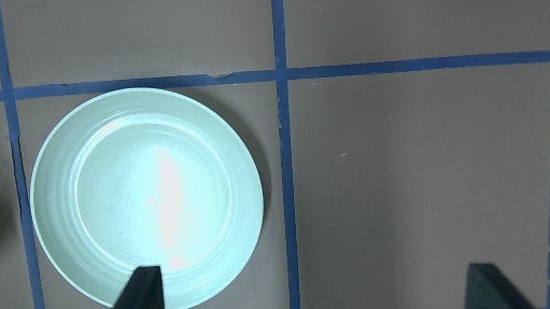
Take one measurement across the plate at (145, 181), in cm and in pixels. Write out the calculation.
Real size ≈ 19.9 cm
Edges: (32, 186), (263, 211)
Size in pixels = √((263 - 32)² + (211 - 186)²) = 232 px
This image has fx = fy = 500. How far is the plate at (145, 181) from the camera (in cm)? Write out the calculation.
Depth = focal length × real size / size in pixels = 500 × 19.9 / 232 = 42.9 cm
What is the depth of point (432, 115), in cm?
44.1
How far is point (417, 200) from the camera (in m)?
0.45
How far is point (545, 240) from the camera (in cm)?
46.0
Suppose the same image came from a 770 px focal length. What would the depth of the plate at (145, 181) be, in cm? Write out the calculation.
Depth = focal length × real size / size in pixels = 770 × 19.9 / 232 = 66.0 cm
